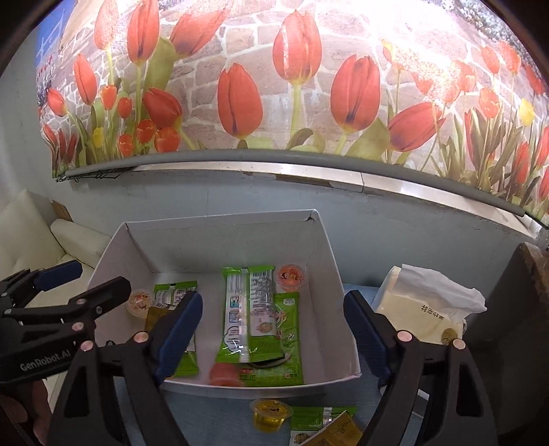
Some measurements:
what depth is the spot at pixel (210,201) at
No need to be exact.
The spot at pixel (210,201) sits about 39 cm away.
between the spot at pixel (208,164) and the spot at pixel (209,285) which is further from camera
That would be the spot at pixel (208,164).
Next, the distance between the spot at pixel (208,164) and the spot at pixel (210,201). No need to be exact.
About 7 cm, straight-line.
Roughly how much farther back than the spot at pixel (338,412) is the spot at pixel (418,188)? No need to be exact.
Estimated 12 cm.
